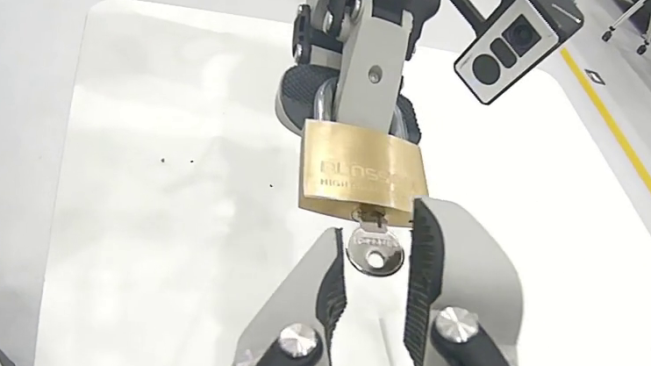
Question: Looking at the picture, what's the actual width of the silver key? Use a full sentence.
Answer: A gripper closing on the silver key needs an opening of about 18 millimeters.

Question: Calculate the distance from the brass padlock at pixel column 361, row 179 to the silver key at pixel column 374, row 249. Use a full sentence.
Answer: The straight-line distance between the brass padlock and the silver key is 25 millimeters.

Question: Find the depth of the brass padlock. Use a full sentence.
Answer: The brass padlock is at a depth of 146 millimeters.

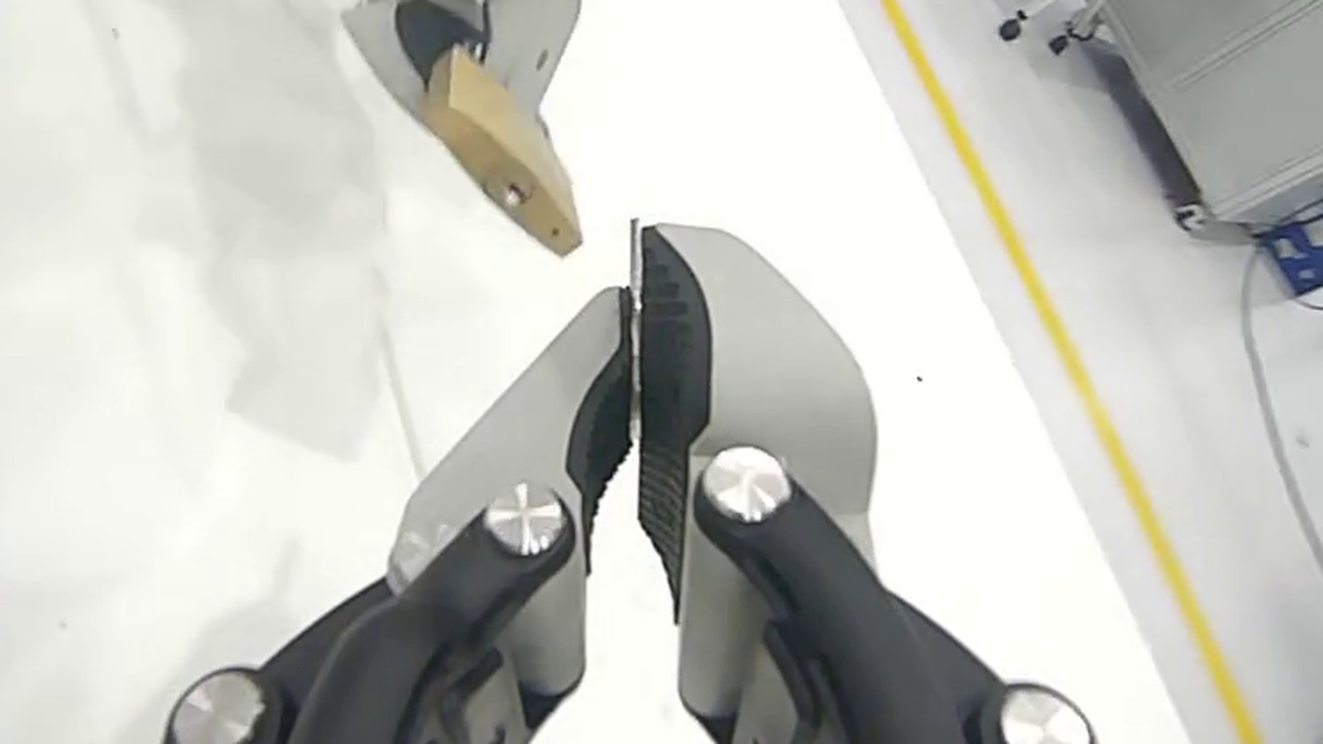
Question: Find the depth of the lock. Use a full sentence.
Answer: The lock is at a depth of 192 millimeters.

